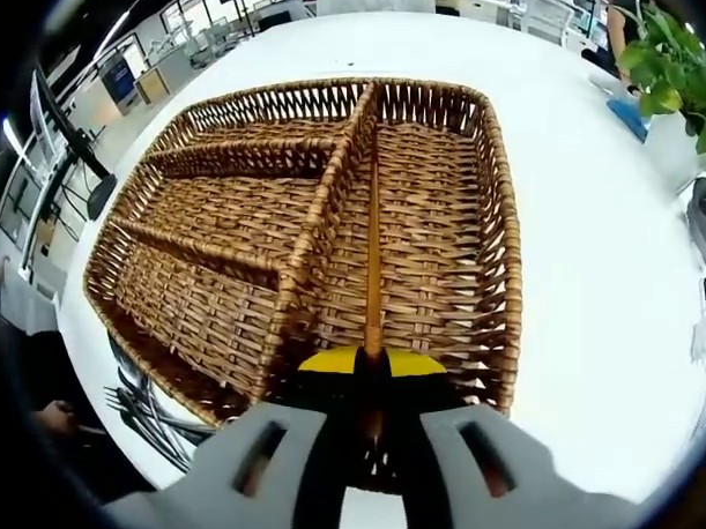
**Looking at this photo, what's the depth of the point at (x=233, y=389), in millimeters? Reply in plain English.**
The camera is separated from the point at (x=233, y=389) by 128 millimeters.

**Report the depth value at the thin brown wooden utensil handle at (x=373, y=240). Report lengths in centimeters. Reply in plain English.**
The thin brown wooden utensil handle at (x=373, y=240) is at a depth of 14.8 centimeters.

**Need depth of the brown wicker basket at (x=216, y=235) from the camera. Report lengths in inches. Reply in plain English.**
In camera coordinates, the brown wicker basket at (x=216, y=235) has a depth of 7.0 inches.

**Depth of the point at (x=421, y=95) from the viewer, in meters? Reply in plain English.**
The camera sees the point at (x=421, y=95) at a depth of 0.164 meters.

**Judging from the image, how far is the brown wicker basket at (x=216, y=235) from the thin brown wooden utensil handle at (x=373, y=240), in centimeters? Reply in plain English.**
The Euclidean distance from the brown wicker basket at (x=216, y=235) to the thin brown wooden utensil handle at (x=373, y=240) measures 12.8 centimeters.

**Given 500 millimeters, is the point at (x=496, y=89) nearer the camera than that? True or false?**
True.

